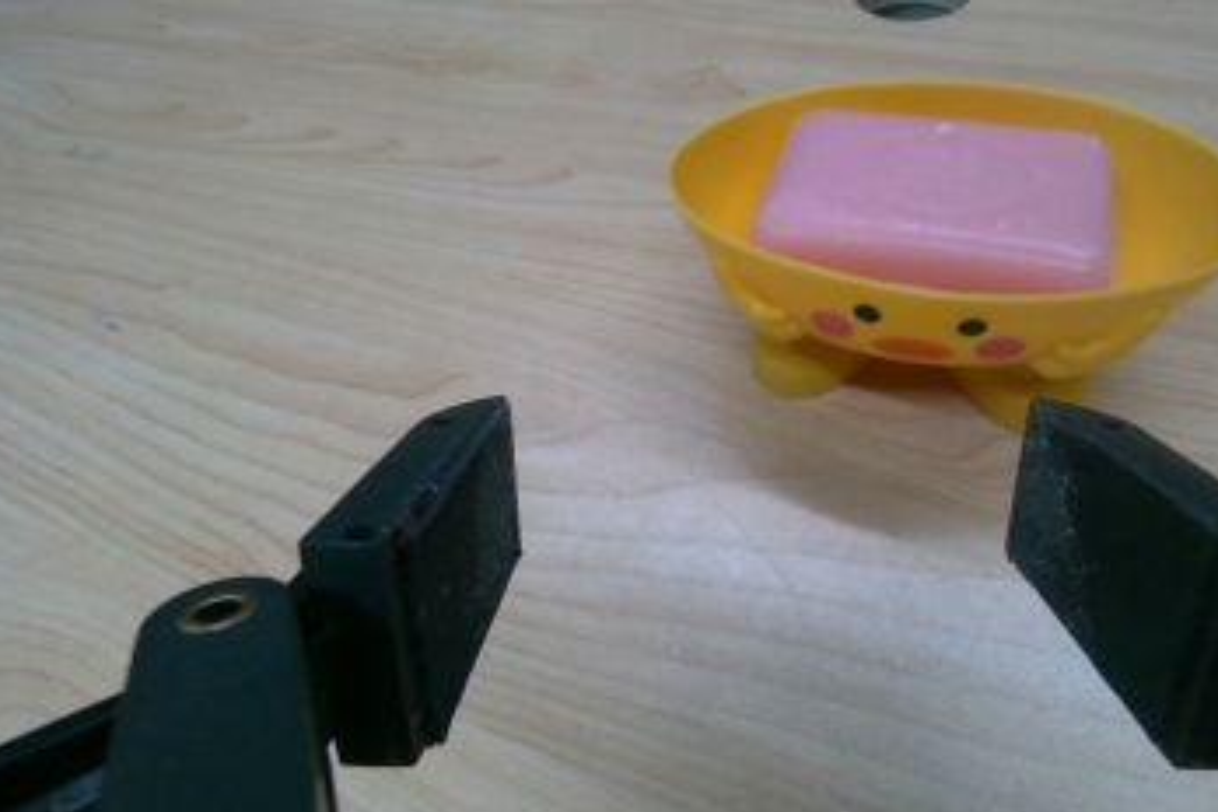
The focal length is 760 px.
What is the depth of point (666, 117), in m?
0.294
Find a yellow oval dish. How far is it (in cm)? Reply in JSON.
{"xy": [1191, 211], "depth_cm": 16.9}
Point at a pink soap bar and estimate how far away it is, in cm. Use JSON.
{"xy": [953, 204], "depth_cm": 16.5}
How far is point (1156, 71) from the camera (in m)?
0.274
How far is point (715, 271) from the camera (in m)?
0.176
